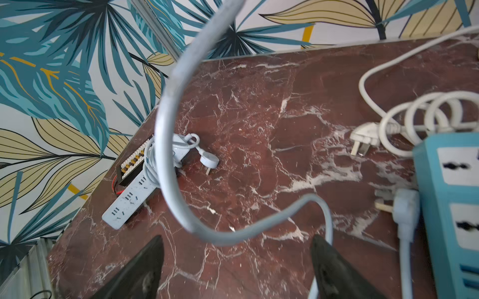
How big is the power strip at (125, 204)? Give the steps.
Physical size ~ 12.2 cm
Edge pixels: (108, 224), (147, 180)
Apparent size = sqrt((147 - 108)**2 + (224 - 180)**2) = 59 px
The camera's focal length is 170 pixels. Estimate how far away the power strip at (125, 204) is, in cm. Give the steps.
Distance from the camera = focal length * physical size / apparent size = 170 * 12.2 / 59 = 35.2 cm
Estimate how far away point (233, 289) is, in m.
0.23
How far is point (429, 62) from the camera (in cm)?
26.8
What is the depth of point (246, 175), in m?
0.31
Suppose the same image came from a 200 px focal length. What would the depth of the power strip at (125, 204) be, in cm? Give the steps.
Distance from the camera = focal length * physical size / apparent size = 200 * 12.2 / 59 = 41.4 cm
